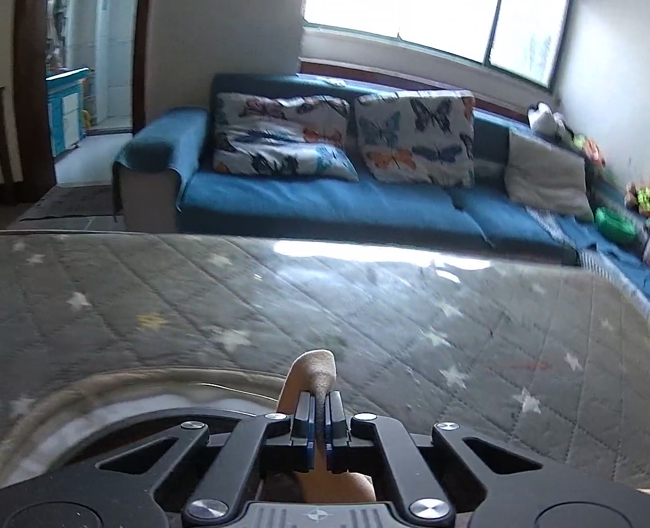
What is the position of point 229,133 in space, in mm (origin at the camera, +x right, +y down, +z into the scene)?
(-407, -573, 1545)

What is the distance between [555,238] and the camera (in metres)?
1.506

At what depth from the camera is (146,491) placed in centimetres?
5.7

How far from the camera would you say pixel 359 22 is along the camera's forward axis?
2.247m

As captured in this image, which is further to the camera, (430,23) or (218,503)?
(430,23)

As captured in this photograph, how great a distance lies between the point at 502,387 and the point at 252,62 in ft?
6.155

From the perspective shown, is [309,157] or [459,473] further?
[309,157]

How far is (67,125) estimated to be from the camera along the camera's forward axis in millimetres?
2491

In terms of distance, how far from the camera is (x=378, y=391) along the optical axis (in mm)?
269

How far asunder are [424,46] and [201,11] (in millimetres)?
1556

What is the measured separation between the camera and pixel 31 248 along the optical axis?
350 millimetres

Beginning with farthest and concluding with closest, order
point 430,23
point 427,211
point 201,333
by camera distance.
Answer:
point 430,23 → point 427,211 → point 201,333

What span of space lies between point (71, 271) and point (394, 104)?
1.661 m

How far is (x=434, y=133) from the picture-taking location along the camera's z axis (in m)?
1.729

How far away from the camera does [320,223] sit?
1.258 m

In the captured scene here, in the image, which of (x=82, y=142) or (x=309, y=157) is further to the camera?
(x=82, y=142)

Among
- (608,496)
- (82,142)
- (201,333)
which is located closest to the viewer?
(608,496)

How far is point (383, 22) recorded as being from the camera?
224.9 cm

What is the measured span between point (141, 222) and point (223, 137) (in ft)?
1.859

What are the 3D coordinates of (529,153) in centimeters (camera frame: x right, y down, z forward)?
(113.5, -64.6, 184.2)

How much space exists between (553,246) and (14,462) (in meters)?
1.787

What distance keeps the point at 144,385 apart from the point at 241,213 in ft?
3.302

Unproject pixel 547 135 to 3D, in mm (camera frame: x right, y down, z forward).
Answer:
(1349, -821, 1948)
